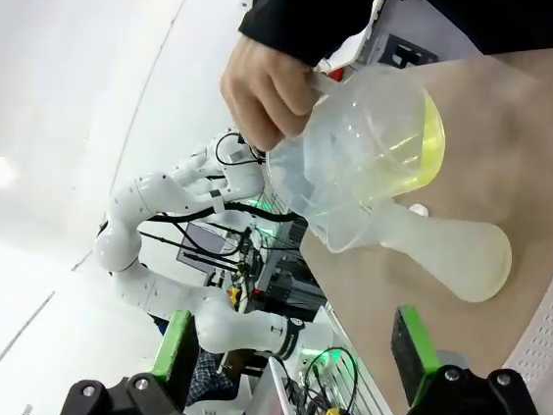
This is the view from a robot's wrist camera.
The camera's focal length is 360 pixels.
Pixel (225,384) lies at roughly 2.432 m from the camera.
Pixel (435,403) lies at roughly 0.078 m from the camera.
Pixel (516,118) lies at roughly 0.424 m from the camera.
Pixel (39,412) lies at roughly 1.796 m from the camera.
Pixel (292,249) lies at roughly 2.046 m from the camera.
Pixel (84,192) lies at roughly 4.006 m from the camera.
